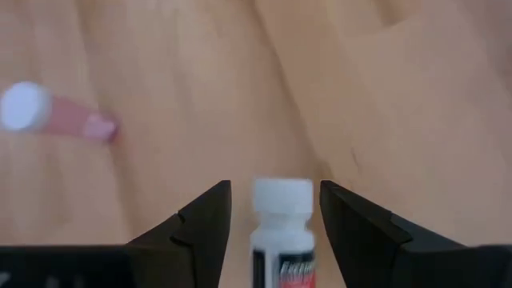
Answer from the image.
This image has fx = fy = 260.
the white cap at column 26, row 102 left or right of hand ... left
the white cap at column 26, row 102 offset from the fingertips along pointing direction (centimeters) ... 4
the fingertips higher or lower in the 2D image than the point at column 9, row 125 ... lower
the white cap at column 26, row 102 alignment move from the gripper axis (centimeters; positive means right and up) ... [-13, 3]
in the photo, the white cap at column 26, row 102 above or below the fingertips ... above
